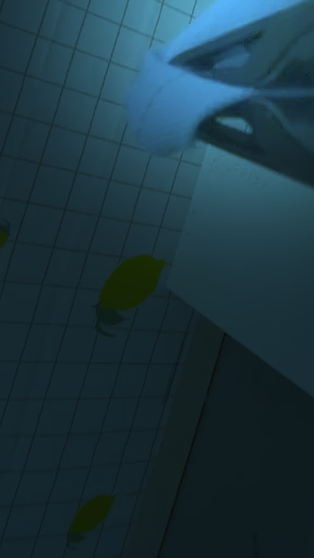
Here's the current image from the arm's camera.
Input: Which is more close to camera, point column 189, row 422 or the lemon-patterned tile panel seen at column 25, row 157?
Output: the lemon-patterned tile panel seen at column 25, row 157
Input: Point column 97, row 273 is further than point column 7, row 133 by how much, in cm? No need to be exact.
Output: about 13 centimeters
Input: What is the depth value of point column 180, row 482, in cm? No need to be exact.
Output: about 95 centimeters
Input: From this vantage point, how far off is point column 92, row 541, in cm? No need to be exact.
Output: about 89 centimeters
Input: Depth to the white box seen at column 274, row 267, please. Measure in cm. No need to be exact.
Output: about 65 centimeters
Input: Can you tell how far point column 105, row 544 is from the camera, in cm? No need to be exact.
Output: about 90 centimeters
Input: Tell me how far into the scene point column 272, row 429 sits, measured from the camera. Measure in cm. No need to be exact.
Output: about 82 centimeters
